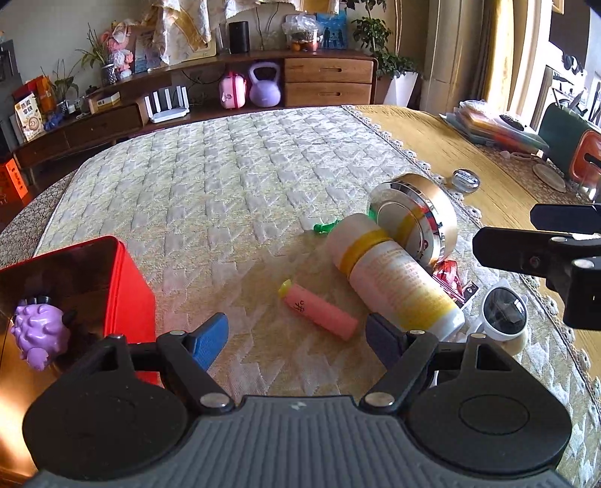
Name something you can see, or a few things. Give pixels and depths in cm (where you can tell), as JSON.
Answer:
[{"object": "red packet", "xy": [449, 276], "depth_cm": 18.5}, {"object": "red box", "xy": [128, 300], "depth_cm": 14.9}, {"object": "purple spiky toy", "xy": [40, 336]}, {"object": "pink tube", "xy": [319, 312], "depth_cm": 18.2}, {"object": "gold round tin", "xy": [417, 222], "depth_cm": 17.8}, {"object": "yellow band", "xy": [364, 251]}]

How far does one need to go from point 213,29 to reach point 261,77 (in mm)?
448

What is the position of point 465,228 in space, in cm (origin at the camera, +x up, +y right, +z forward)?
(2.3, 17.7, 25.8)

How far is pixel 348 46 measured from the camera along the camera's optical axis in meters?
1.43

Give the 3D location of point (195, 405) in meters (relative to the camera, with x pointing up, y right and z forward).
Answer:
(-0.037, -0.025, 0.057)

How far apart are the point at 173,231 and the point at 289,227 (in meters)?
0.11

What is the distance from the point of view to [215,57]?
132.0 centimetres

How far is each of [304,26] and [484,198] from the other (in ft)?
4.76

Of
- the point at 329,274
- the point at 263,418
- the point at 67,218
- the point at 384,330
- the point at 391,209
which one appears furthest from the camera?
the point at 67,218

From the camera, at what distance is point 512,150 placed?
0.42 metres

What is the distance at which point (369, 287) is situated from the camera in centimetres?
17.5

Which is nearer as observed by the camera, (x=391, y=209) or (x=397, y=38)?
(x=391, y=209)

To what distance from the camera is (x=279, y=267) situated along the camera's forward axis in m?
0.23

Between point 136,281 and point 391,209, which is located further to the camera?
point 391,209

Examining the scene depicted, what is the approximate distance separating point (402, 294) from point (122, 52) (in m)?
1.97

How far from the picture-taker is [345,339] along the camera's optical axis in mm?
175

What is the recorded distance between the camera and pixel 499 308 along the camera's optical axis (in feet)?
0.54

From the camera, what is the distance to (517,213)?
282 millimetres
